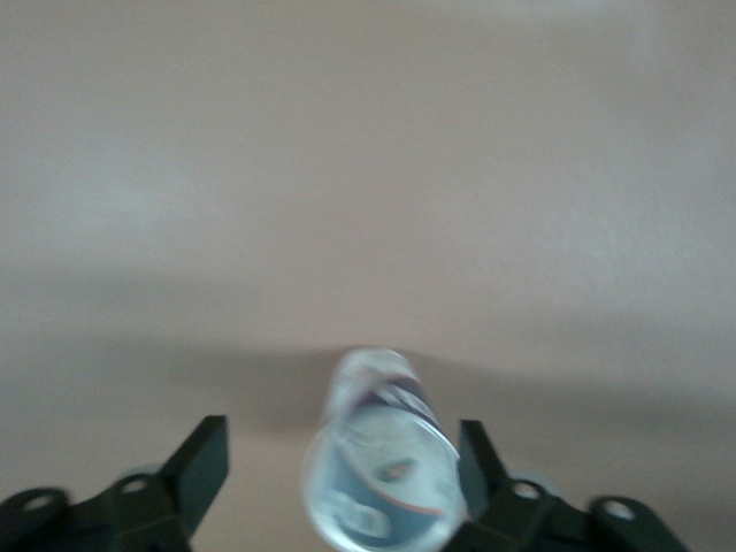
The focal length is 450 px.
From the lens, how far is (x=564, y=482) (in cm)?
42.7

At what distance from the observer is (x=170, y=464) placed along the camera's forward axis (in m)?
0.12

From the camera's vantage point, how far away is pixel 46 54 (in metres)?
0.41

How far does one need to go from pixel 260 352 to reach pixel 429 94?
0.944 ft

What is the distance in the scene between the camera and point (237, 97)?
0.41m

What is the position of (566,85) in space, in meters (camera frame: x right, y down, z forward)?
(0.182, -0.182, 0.412)

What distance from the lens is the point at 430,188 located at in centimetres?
41.6

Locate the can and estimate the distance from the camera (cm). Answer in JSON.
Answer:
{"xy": [386, 470], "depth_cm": 22.5}

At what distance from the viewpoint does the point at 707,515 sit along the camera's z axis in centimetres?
42.8

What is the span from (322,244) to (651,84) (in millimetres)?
342

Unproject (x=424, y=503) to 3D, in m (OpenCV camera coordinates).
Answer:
(0.027, 0.111, 0.221)

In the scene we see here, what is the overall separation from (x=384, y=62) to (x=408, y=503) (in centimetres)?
36.5

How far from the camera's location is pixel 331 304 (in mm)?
419

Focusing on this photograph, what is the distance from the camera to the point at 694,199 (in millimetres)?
418

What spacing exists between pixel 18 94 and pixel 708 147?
25.40 inches
